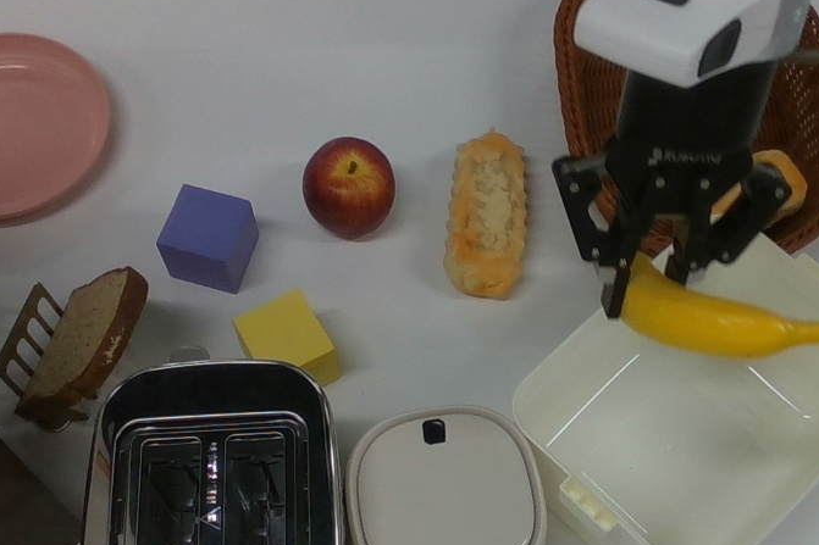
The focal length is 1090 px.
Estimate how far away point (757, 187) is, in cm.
62.0
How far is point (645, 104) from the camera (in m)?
0.563
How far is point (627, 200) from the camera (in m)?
0.611
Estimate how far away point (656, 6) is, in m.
0.498
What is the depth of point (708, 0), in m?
0.496
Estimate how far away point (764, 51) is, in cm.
52.6
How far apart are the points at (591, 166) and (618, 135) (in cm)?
2.2
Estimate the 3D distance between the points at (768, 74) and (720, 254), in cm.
12.2
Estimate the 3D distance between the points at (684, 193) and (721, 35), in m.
0.130
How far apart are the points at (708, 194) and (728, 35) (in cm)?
12.1
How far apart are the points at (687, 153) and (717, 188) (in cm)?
4.4
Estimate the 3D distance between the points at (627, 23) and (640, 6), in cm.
1.3
